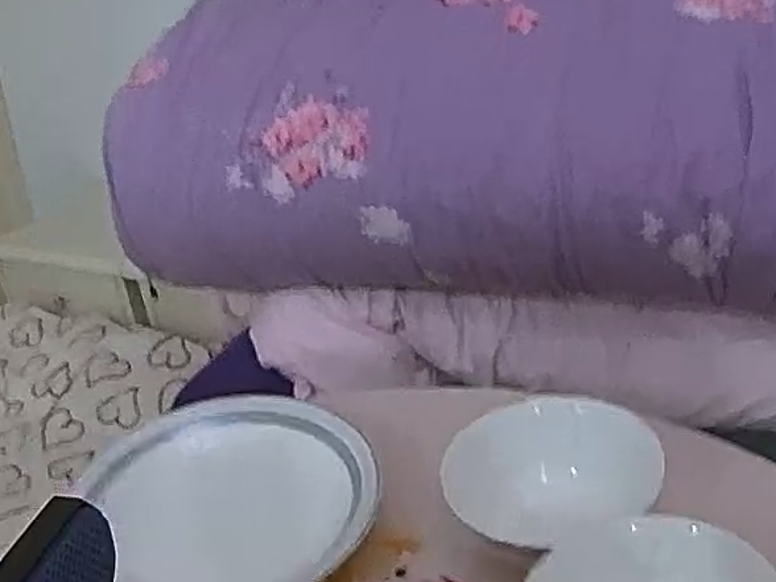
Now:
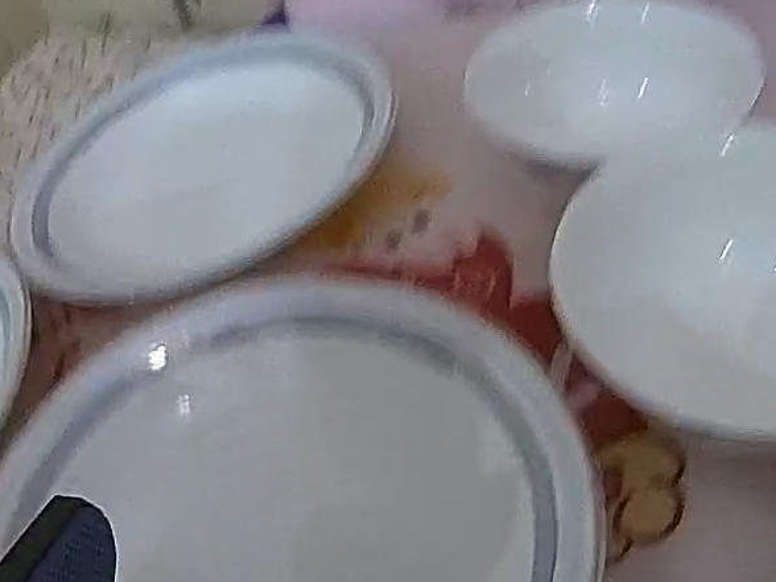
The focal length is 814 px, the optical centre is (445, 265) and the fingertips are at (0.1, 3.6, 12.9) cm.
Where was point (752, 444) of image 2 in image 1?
out of view
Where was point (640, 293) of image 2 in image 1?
out of view
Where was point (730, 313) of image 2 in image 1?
out of view
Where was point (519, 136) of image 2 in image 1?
[485, 524]
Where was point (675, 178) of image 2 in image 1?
[602, 556]
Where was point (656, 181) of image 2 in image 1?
[588, 559]
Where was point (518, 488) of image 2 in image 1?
out of view
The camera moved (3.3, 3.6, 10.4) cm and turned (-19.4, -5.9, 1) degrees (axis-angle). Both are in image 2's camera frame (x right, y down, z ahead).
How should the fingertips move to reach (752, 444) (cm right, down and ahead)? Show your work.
Match in image 1: out of view, so can't triangulate
Depth by eye: about 17.8 cm
Right of the camera: about 7.2 cm
Down from the camera: about 4.2 cm
From the fingertips = (right, down, depth) - fingertips = (7.2, 4.2, 17.8) - (0.1, 3.6, 12.9) = (7.1, 0.6, 4.9) cm
Would the fingertips close on that exact spot? no
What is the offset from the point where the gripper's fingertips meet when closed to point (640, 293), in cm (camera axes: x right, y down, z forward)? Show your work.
Match in image 1: out of view, so can't triangulate
Depth by eye: about 23.1 cm
Right of the camera = (x - centre x) * depth / focal length = (640 - 445) * 23.1 / 814 = 5.5 cm
Down from the camera = (y - centre y) * depth / focal length = (293 - 265) * 23.1 / 814 = 0.8 cm
From the fingertips = (right, down, depth) - fingertips = (5.5, 0.8, 23.1) - (0.1, 3.6, 12.9) = (5.4, -2.8, 10.2) cm
Would the fingertips close on that exact spot? no
